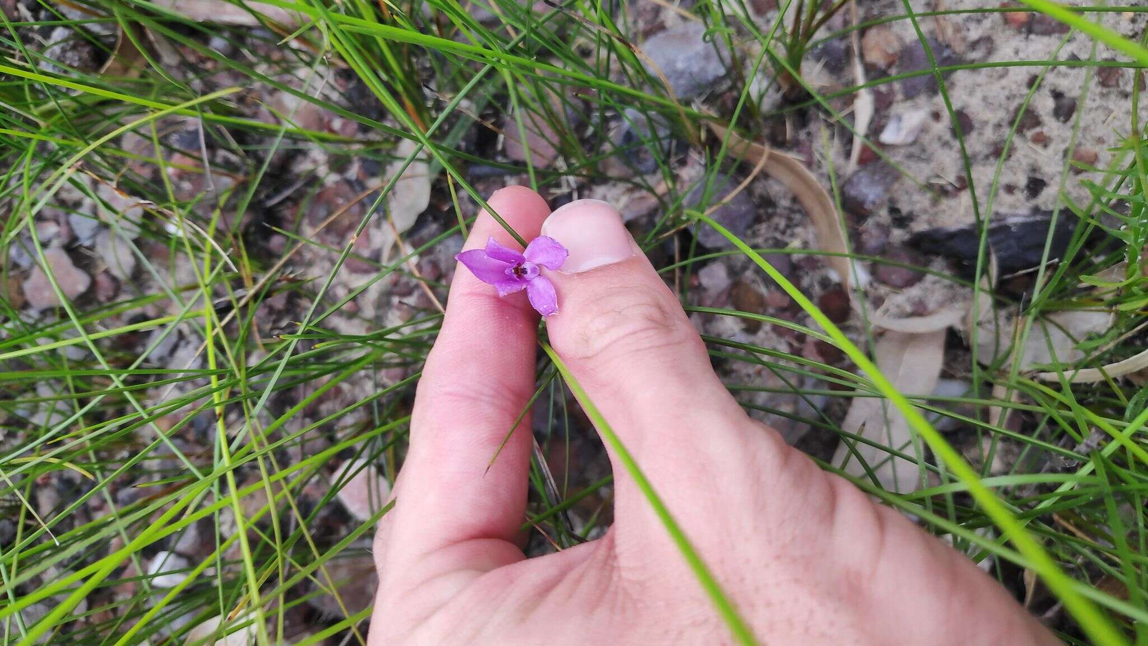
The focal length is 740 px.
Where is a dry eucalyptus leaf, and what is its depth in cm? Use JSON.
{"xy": [801, 192], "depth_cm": 17.2}
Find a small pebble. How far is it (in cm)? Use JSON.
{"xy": [686, 59], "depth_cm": 17.9}
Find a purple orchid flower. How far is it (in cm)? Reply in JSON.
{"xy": [519, 269], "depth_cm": 13.4}
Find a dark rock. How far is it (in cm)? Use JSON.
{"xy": [1002, 241], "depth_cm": 16.0}
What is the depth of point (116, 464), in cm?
18.5
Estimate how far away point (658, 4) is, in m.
0.182
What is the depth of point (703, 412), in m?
0.112
